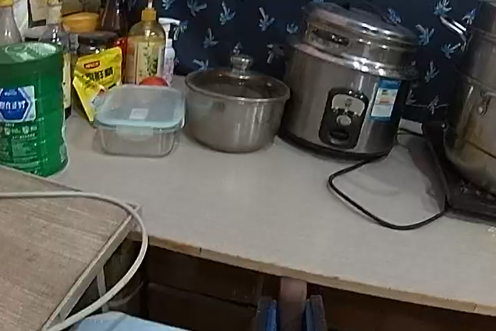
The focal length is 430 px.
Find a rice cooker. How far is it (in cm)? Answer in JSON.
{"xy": [348, 79], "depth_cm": 69.6}
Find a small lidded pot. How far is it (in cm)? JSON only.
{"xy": [235, 100], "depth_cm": 68.3}
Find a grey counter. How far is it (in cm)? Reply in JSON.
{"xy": [288, 211], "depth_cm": 60.9}
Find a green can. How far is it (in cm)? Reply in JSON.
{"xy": [26, 108], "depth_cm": 48.7}
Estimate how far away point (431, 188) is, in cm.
76.2
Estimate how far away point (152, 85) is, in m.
0.771
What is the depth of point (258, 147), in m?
0.754
